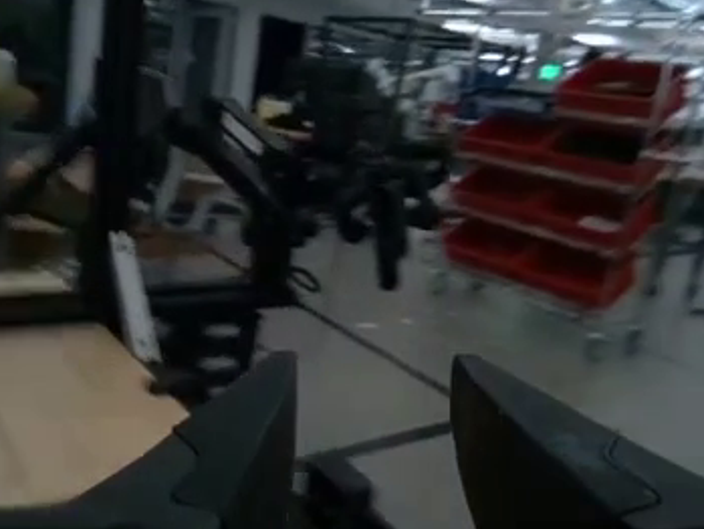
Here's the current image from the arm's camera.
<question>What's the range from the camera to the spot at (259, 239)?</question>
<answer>88.9 centimetres</answer>
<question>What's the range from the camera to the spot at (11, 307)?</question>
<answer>71.2 centimetres</answer>
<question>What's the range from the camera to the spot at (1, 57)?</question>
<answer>211.3 centimetres</answer>
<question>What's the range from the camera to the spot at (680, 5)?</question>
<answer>487.6 centimetres</answer>
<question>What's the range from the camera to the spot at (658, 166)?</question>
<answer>302.8 centimetres</answer>
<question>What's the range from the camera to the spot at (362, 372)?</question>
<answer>279.6 centimetres</answer>
